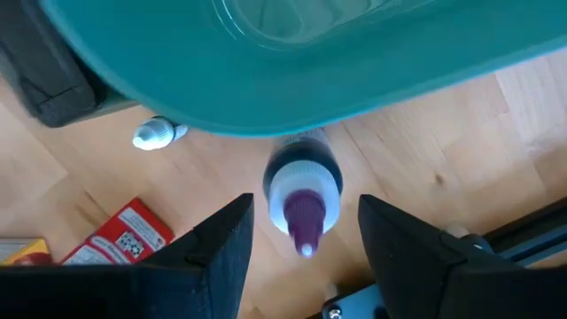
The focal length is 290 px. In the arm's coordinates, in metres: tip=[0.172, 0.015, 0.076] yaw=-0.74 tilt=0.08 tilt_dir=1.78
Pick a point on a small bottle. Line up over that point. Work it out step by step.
Small bottle: pixel (302, 197)
Going straight down, the gripper lands at: (309, 207)
Gap right in the image ≈ -0.003 m
Gap up in the image ≈ 0.009 m
Image right, in the arm's axes = (cos(yaw), sin(yaw)) = (cos(-0.74), sin(-0.74)) = (0.738, -0.674)
Image up, in the arm's axes = (-sin(yaw), cos(yaw)) = (0.674, 0.738)
Move = gap right × image right + gap up × image up = -0.003 × (0.738, -0.674) + 0.009 × (0.674, 0.738) = (0.004, 0.009) m
Goal = tip + move = (0.172, 0.015) + (0.004, 0.009) = (0.176, 0.024) m
Distance to move = √(0.004² + 0.009²) = 0.010 m
Lined up already (within 0.02 m)? 0.010 < 0.02, so yes
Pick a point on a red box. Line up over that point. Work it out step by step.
Red box: pixel (120, 235)
Going straight down, the gripper lands at: (309, 207)
Gap right in the image ≈ -0.113 m
Gap up in the image ≈ -0.048 m
Image right, in the arm's axes = (cos(yaw), sin(yaw)) = (cos(-0.74), sin(-0.74)) = (0.738, -0.674)
Image up, in the arm's axes = (-sin(yaw), cos(yaw)) = (0.674, 0.738)
Move = gap right × image right + gap up × image up = -0.113 × (0.738, -0.674) + (-0.048) × (0.674, 0.738) = (-0.116, 0.041) m
Goal = tip + move = (0.172, 0.015) + (-0.116, 0.041) = (0.056, 0.056) m
Distance to move = √((-0.116)² + 0.041²) = 0.123 m
Lined up already (within 0.02 m)? 0.123 ≥ 0.02, so no
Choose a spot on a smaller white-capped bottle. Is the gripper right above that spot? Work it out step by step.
Smaller white-capped bottle: pixel (159, 133)
Going straight down, the gripper lands at: (309, 207)
Gap right in the image ≈ -0.084 m
Gap up in the image ≈ 0.015 m
Image right, in the arm's axes = (cos(yaw), sin(yaw)) = (cos(-0.74), sin(-0.74)) = (0.738, -0.674)
Image up, in the arm's axes = (-sin(yaw), cos(yaw)) = (0.674, 0.738)
Move = gap right × image right + gap up × image up = -0.084 × (0.738, -0.674) + 0.015 × (0.674, 0.738) = (-0.052, 0.068) m
Goal = tip + move = (0.172, 0.015) + (-0.052, 0.068) = (0.120, 0.083) m
Distance to move = √((-0.052)² + 0.068²) = 0.086 m
Lined up (within 0.02 m)? 0.086 ≥ 0.02, so no
